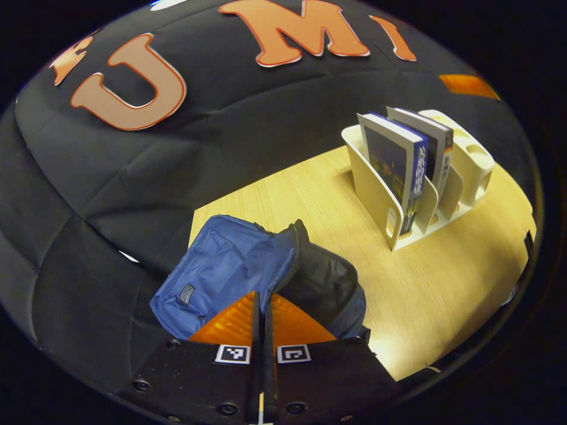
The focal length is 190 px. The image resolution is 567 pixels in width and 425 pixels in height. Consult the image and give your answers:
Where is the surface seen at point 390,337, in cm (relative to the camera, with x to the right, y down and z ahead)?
(21.0, 25.4, 23.2)

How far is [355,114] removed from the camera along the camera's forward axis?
531 millimetres

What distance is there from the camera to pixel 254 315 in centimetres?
10.0

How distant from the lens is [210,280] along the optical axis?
336mm

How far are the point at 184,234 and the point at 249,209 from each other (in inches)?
14.46

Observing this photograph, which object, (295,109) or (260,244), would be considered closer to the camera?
(260,244)

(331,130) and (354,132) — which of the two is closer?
(354,132)

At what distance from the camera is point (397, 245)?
0.353m

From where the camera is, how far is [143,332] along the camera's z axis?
1.438 feet

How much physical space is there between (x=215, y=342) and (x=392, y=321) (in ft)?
1.136

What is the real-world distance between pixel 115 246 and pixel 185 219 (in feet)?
1.204

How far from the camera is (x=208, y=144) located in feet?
1.657

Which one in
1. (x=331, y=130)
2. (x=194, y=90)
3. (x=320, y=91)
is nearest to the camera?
(x=194, y=90)

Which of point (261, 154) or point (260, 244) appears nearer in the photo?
point (260, 244)

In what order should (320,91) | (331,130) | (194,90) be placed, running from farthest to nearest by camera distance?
1. (331,130)
2. (320,91)
3. (194,90)

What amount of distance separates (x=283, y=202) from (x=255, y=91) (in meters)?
0.376

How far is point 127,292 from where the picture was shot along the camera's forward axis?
1.618ft

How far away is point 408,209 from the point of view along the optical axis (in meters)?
0.293

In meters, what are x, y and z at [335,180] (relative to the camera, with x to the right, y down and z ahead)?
(0.161, -0.112, 0.562)

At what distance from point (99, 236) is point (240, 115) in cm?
75.3

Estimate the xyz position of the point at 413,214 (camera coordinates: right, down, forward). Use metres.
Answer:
(0.254, 0.002, 0.306)

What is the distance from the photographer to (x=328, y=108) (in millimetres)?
495

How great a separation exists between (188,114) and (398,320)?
726 mm
